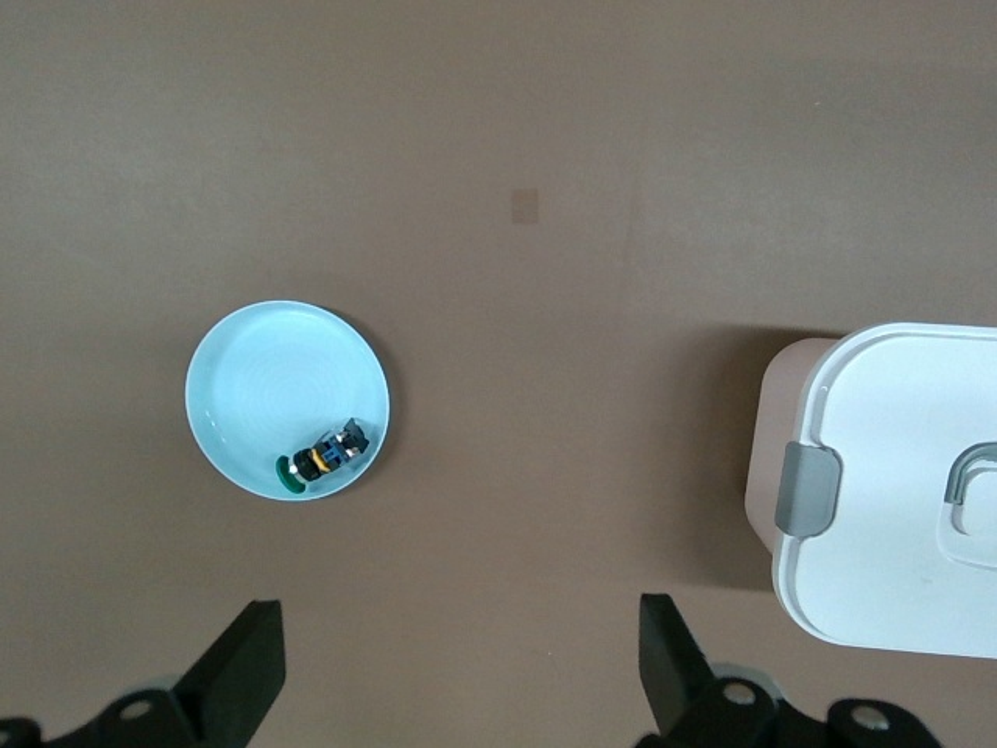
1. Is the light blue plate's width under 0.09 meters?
no
